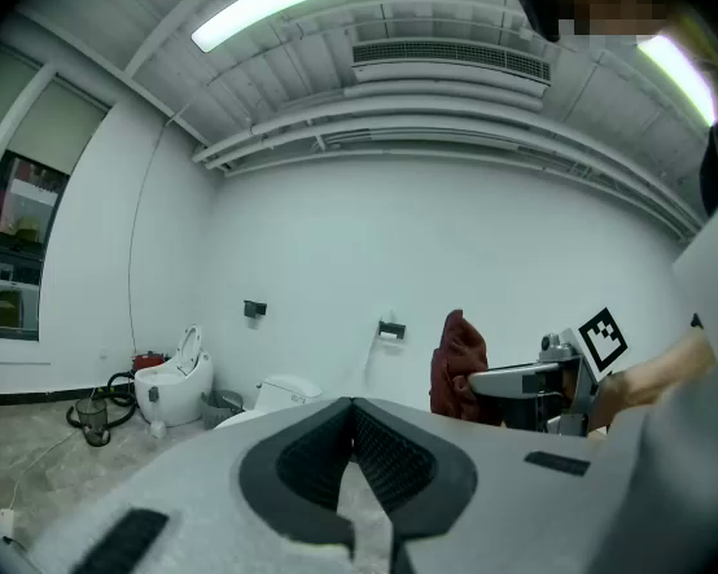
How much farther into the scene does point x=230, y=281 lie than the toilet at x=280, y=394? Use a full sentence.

The extra depth of point x=230, y=281 over the toilet at x=280, y=394 is 0.66 meters.

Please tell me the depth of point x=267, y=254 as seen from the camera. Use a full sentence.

The depth of point x=267, y=254 is 1.65 meters.

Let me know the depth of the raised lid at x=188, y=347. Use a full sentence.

The camera sees the raised lid at x=188, y=347 at a depth of 1.31 meters.

